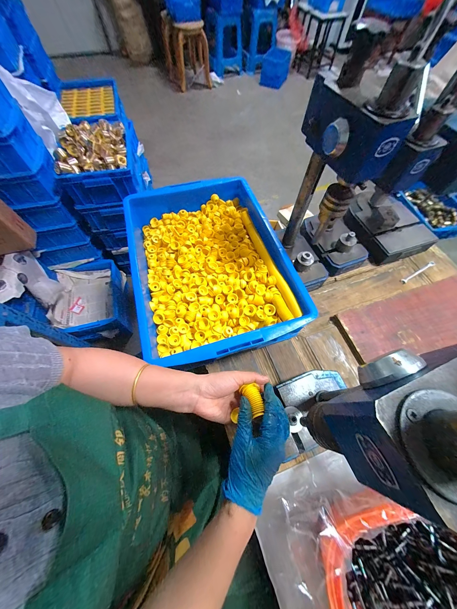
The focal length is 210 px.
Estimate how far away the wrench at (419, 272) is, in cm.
61.5
